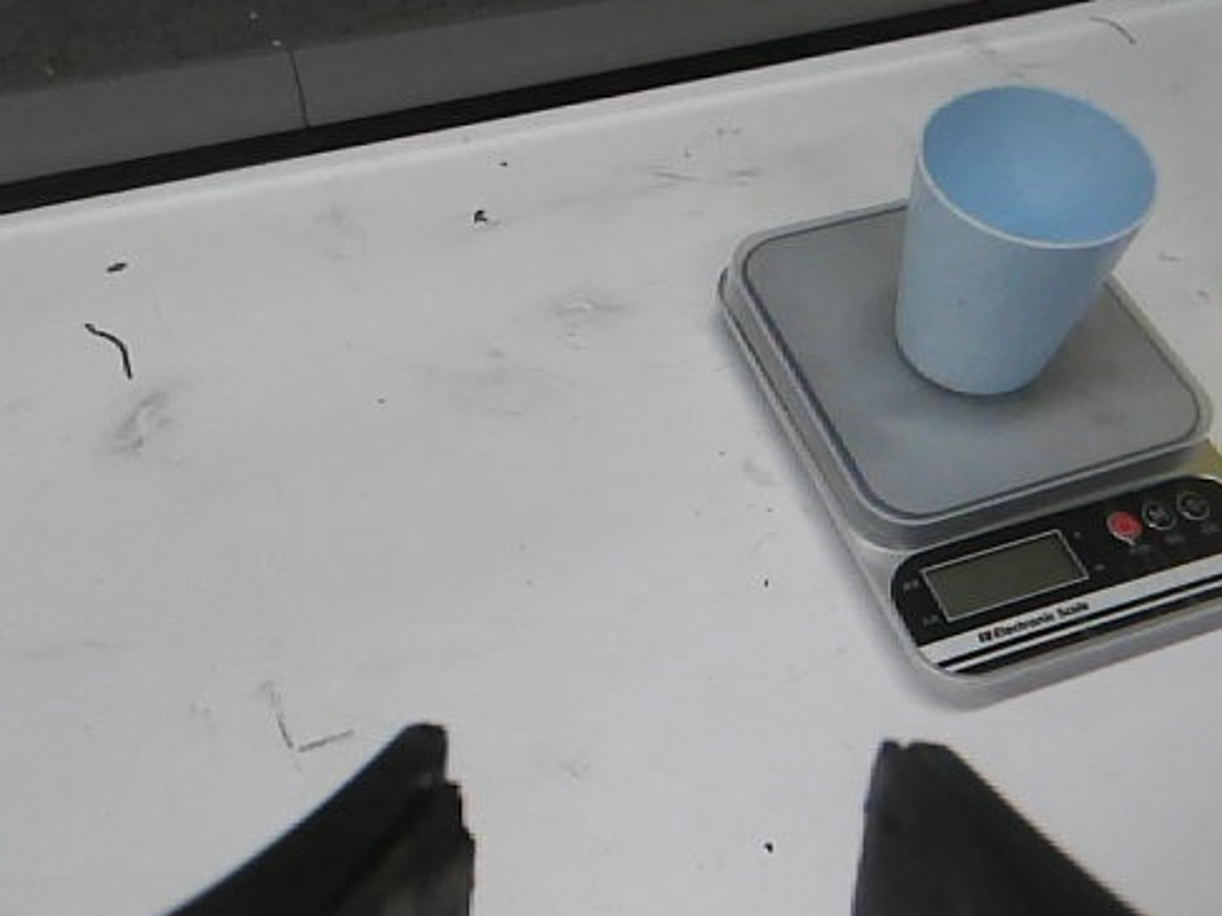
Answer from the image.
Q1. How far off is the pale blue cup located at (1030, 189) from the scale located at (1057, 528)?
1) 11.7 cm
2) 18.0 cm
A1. 1)

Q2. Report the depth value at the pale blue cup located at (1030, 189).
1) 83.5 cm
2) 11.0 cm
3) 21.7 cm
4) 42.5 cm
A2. 4)

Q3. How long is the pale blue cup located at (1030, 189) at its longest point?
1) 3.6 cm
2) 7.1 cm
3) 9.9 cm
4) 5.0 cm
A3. 3)

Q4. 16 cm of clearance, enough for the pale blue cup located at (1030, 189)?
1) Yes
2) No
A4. 1)

